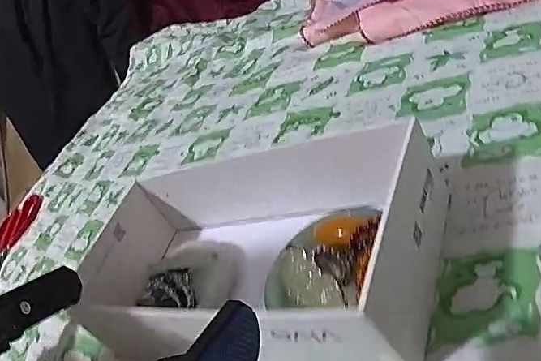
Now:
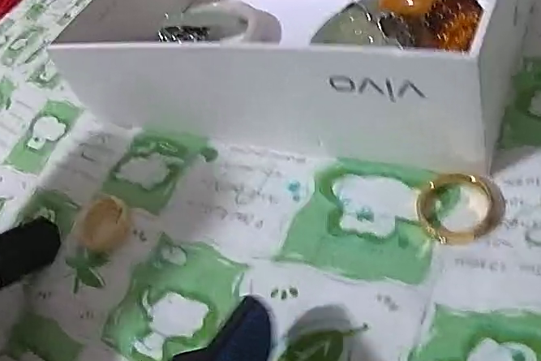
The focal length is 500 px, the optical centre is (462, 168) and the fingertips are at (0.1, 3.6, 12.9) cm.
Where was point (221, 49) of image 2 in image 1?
[191, 318]
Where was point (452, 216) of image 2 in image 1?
out of view
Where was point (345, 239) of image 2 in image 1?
out of view
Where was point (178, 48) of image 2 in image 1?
[163, 315]
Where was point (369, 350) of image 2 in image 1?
out of view
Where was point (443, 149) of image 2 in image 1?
out of view
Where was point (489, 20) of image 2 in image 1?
[374, 267]
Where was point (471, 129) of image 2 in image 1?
[390, 352]
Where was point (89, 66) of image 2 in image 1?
[100, 320]
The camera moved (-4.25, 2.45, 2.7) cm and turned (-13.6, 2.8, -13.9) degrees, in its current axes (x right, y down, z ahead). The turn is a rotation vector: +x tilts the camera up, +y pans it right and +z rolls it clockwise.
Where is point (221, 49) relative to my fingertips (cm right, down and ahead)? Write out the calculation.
Match in image 1: (191, 318)
Lens distortion: too large to triangulate
Estimated depth ≈ 12.7 cm
Right of the camera ≈ -6.8 cm
Down from the camera ≈ -3.4 cm
From the fingertips = (right, down, depth) - fingertips = (-6.8, -3.4, 12.7) - (0.1, 3.6, 12.9) = (-6.9, -7.0, -0.2) cm
If I closed now, would that point be between the fingertips? no
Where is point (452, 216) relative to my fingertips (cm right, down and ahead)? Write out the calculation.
Match in image 1: out of view, so can't triangulate
Estimated depth ≈ 13.9 cm
Right of the camera = (x - centre x) × depth / focal length = (452 - 462) × 13.9 / 500 = -0.3 cm
Down from the camera = (y - centre y) × depth / focal length = (216 - 168) × 13.9 / 500 = 1.3 cm
From the fingertips = (right, down, depth) - fingertips = (-0.3, 1.3, 13.9) - (0.1, 3.6, 12.9) = (-0.4, -2.3, 1.0) cm
If I closed now, would that point be between the fingertips? no
